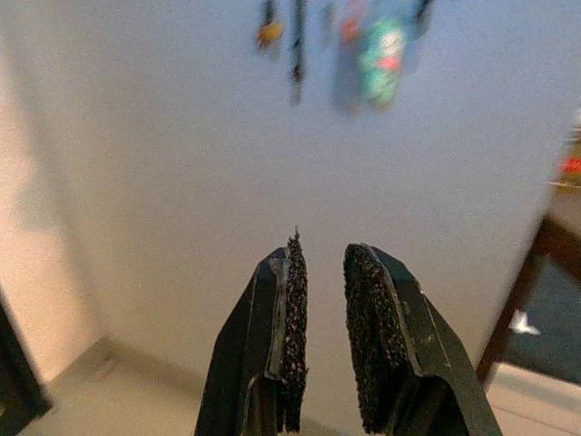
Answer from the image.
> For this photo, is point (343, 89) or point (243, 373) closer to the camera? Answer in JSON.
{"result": "point (243, 373)"}
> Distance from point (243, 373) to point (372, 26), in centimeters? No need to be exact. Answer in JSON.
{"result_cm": 47}
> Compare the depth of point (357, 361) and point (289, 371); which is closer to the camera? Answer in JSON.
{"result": "point (289, 371)"}
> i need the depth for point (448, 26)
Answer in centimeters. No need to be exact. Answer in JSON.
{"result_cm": 43}
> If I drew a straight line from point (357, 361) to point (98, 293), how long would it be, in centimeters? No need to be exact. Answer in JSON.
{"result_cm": 88}
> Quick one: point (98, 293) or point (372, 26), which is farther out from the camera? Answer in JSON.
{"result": "point (98, 293)"}
